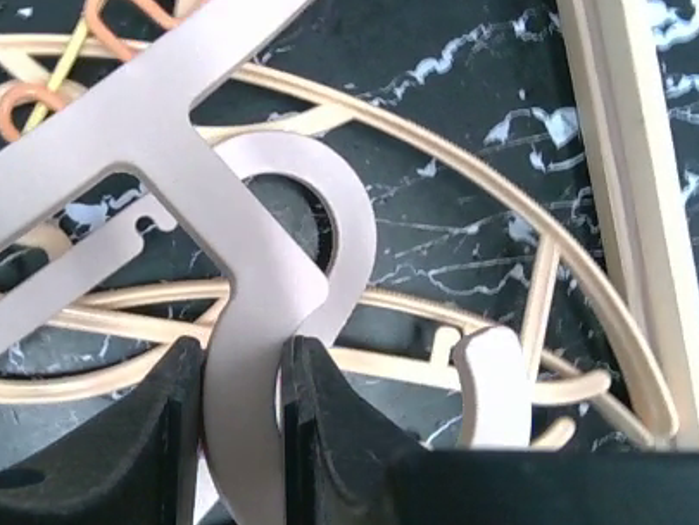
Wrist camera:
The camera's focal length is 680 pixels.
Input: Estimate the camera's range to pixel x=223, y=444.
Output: 0.135 meters
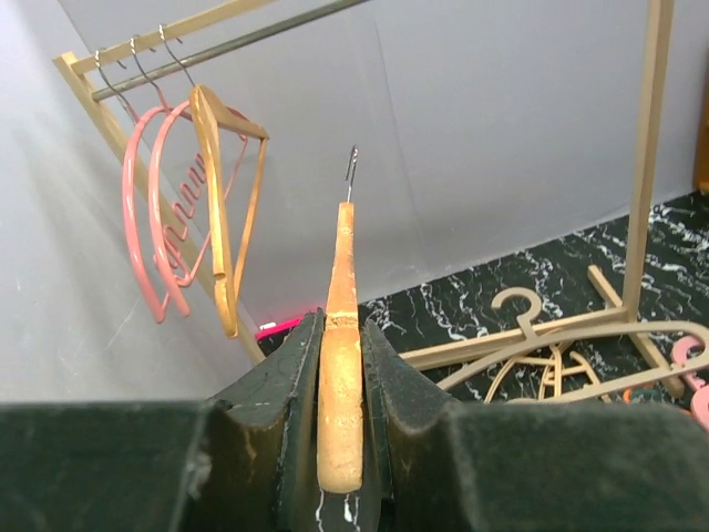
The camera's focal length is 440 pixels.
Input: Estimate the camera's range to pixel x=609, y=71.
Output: 0.748 meters
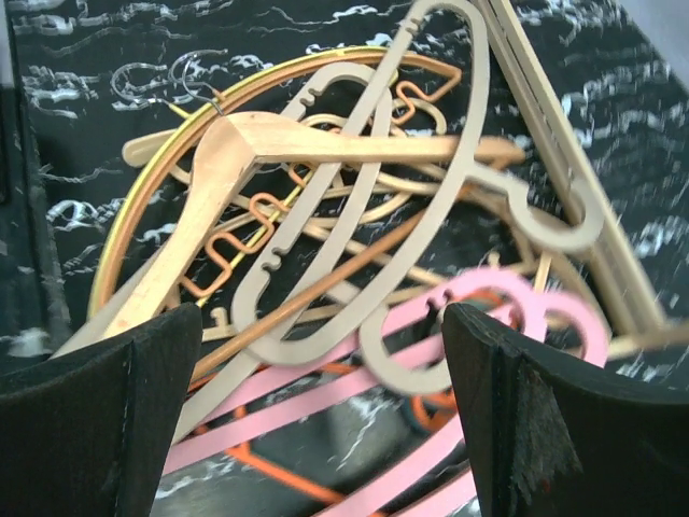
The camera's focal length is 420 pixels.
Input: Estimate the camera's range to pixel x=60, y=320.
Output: 0.320 meters
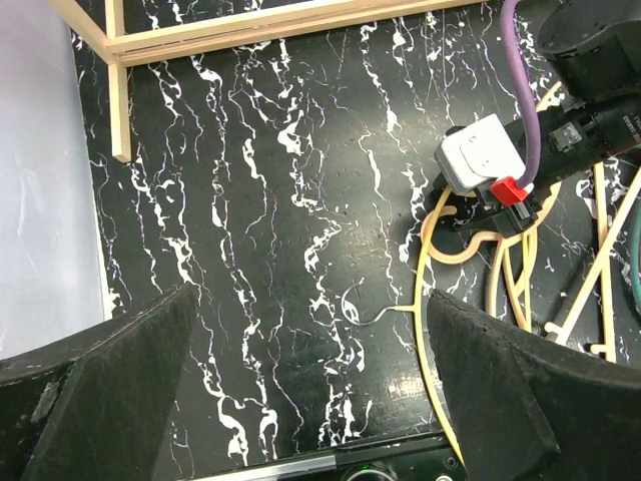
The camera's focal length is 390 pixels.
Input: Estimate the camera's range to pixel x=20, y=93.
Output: 0.433 meters
